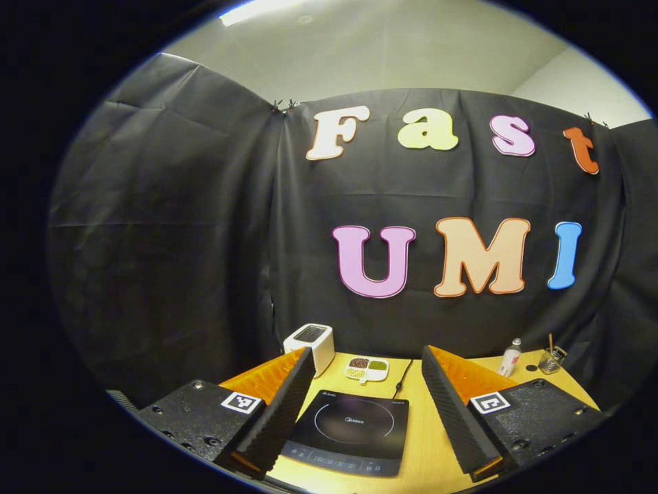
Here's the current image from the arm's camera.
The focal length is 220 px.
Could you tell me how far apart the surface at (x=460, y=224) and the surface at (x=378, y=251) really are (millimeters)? 317 mm
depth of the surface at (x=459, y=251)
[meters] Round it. 0.66 m
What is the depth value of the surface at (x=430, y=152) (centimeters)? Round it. 70 cm
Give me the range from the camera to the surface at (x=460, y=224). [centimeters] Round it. 65 cm
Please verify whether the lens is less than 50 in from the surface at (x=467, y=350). yes
